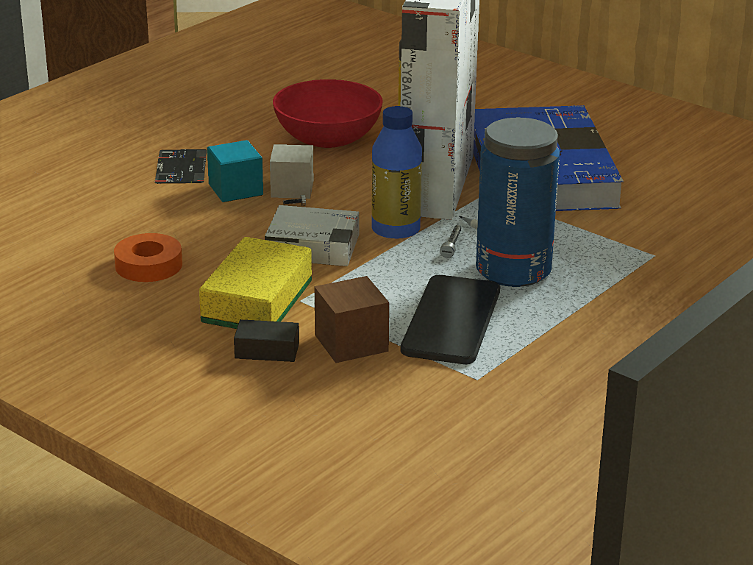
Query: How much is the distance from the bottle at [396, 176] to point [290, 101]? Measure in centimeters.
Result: 31
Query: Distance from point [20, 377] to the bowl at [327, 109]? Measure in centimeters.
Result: 62
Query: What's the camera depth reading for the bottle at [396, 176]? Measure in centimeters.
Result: 168
